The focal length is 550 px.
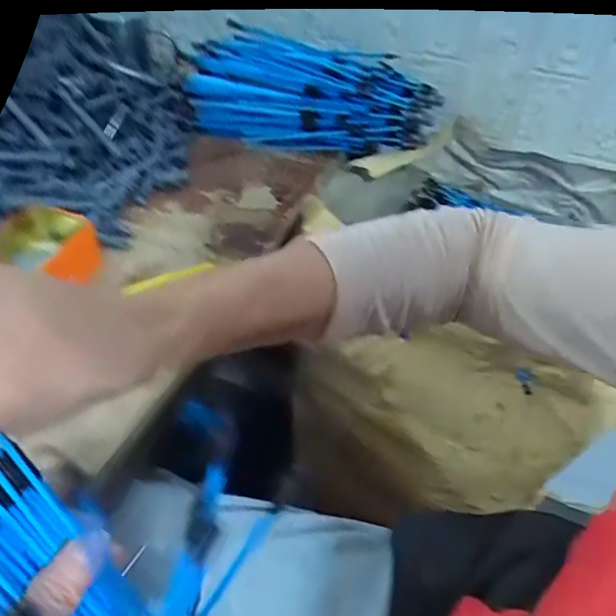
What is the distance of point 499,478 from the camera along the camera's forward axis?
1.886 feet

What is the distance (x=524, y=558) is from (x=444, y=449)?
162 millimetres

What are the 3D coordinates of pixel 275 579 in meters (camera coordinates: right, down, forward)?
(-0.025, 0.207, 0.424)

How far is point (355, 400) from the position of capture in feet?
2.034

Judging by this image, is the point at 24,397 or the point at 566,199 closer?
the point at 24,397

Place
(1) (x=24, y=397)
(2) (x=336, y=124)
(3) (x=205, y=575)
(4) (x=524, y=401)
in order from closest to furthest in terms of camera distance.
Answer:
(1) (x=24, y=397) → (3) (x=205, y=575) → (4) (x=524, y=401) → (2) (x=336, y=124)

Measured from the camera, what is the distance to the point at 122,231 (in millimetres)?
565

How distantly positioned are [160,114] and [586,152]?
0.511 metres

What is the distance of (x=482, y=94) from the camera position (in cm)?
65.6

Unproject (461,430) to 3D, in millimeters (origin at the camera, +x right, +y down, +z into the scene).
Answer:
(159, 128, 575)

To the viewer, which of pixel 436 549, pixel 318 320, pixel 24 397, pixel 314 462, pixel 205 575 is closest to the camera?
pixel 24 397

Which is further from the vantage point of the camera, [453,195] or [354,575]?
[453,195]

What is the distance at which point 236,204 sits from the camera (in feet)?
2.006

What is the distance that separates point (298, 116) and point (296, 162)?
5.3 centimetres

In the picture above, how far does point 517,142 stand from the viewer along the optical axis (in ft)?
2.314

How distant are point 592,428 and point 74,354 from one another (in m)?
0.504

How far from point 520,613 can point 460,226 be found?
262 millimetres

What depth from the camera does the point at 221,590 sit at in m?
0.420

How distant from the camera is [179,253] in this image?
55.3 cm

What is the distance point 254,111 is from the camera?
0.643 m

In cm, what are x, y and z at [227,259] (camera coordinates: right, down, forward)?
(-8.0, -4.8, 55.0)

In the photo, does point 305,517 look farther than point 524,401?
No

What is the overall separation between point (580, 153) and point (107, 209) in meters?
0.537
